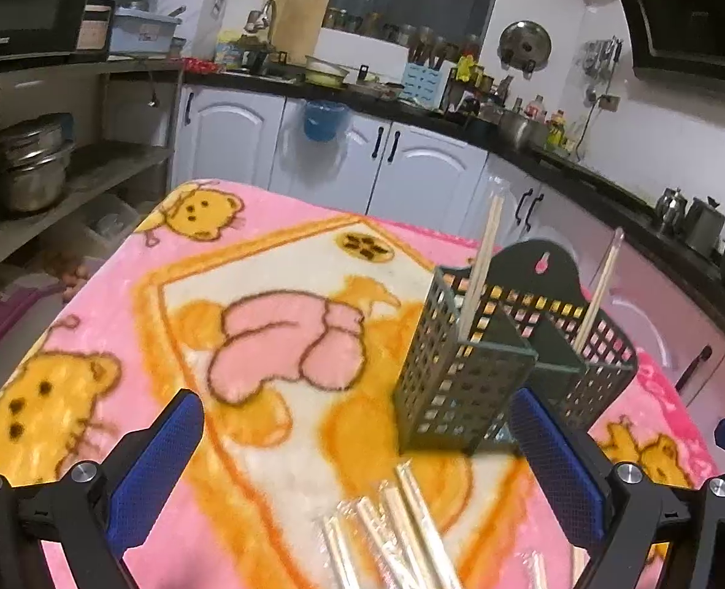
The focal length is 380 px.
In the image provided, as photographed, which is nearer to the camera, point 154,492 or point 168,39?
point 154,492

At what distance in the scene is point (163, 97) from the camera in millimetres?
1178

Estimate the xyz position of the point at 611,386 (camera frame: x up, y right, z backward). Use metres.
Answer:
(-0.075, 0.203, -0.253)

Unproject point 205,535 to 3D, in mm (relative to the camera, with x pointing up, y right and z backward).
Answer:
(-140, -90, -173)

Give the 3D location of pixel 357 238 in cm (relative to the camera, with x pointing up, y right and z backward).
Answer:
(8.7, -0.7, -58.0)

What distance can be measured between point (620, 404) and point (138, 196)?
1645 millimetres

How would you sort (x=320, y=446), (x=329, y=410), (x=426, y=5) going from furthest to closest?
1. (x=426, y=5)
2. (x=329, y=410)
3. (x=320, y=446)

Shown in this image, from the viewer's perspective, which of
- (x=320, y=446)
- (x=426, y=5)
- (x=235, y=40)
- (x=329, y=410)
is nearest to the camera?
(x=320, y=446)

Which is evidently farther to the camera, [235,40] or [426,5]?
[426,5]

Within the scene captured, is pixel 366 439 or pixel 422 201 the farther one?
pixel 422 201

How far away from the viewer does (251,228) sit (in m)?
0.518

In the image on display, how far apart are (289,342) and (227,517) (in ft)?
0.583

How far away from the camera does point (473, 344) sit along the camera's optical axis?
220 millimetres

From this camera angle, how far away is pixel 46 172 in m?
0.607

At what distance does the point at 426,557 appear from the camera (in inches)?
7.66

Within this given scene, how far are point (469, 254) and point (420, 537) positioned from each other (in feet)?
1.718

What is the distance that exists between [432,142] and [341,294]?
1150 mm

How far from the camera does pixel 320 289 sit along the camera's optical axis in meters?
0.429

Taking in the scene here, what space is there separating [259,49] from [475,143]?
3.425 feet

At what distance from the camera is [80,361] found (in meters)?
0.241

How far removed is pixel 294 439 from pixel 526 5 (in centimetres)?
226.4

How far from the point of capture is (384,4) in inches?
62.36

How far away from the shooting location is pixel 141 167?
1092mm
